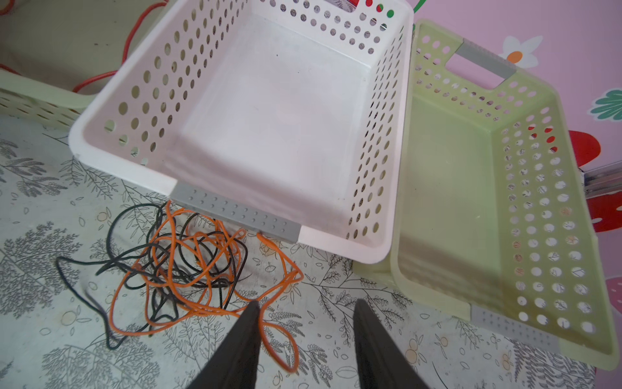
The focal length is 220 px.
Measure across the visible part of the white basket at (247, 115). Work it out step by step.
True size: about 22.1 cm
Opposite edges: (94, 100), (402, 133)
Size in the image = sqrt((402 - 94)^2 + (133 - 100)^2) = 310 px
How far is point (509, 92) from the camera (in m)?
0.296
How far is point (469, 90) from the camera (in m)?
0.310
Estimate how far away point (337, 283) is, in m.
0.218
